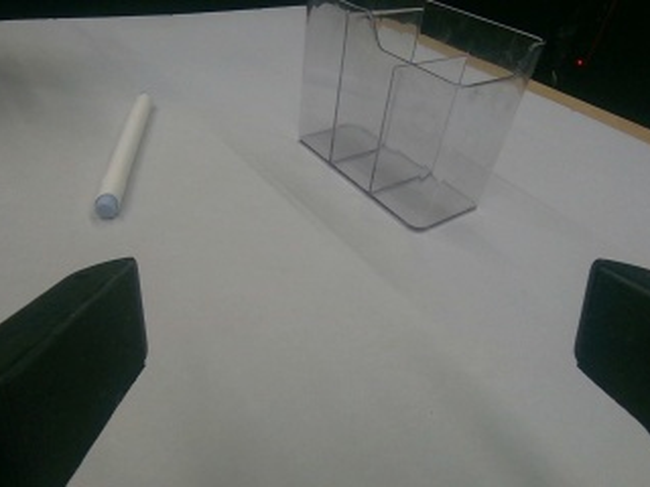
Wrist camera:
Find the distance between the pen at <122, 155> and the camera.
26.6cm
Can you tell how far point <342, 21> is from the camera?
24.3cm
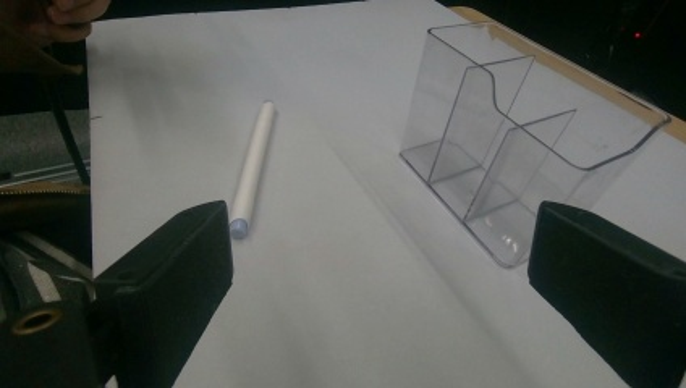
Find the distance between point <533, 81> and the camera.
22.4cm
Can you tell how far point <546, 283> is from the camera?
8.5cm
